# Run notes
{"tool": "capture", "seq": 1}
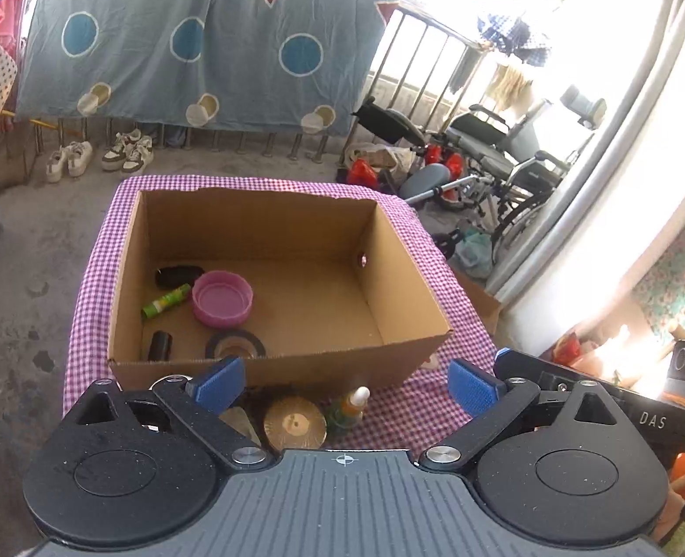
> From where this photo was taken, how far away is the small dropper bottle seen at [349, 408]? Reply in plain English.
Its depth is about 25.4 cm.
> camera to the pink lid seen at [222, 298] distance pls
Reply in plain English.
It's roughly 35.8 cm from the lens.
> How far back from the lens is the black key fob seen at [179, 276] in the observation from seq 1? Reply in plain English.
35.4 cm or so.
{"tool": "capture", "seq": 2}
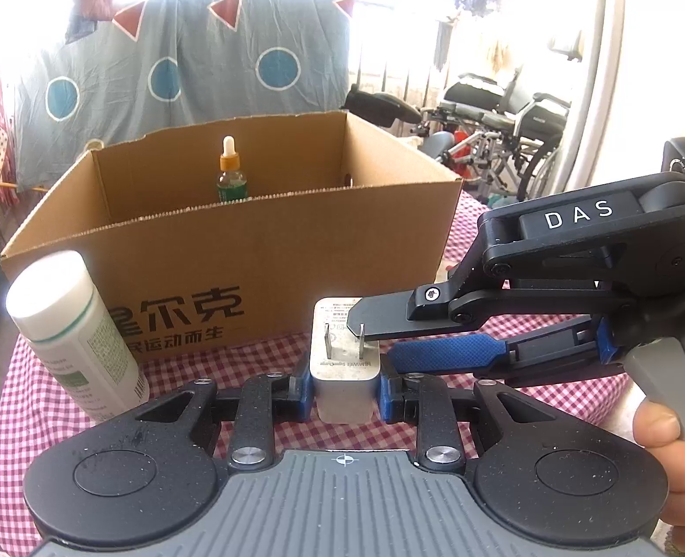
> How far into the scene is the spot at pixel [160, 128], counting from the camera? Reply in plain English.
121.8 cm or so.
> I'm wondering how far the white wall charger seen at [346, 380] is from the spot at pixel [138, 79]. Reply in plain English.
156.6 cm
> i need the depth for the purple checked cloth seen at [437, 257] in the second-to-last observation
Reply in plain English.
The camera is 57.5 cm from the purple checked cloth seen at [437, 257] in the second-to-last observation.
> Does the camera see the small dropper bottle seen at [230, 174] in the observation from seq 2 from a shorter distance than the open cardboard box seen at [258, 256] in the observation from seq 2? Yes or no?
No
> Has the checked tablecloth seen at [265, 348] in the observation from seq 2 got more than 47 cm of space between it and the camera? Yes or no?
No
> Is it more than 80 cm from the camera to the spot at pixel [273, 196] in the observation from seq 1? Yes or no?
No
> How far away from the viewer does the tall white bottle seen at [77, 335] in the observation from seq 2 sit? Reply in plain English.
Maybe 10.8 cm.
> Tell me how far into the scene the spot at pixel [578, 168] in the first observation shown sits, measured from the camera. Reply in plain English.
92.6 cm.
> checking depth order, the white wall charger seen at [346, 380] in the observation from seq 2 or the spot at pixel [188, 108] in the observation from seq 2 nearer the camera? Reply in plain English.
The white wall charger seen at [346, 380] in the observation from seq 2, by the look of it.
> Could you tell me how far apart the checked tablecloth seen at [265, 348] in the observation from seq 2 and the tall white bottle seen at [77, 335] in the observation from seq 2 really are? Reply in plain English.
Looks like 13.5 cm.
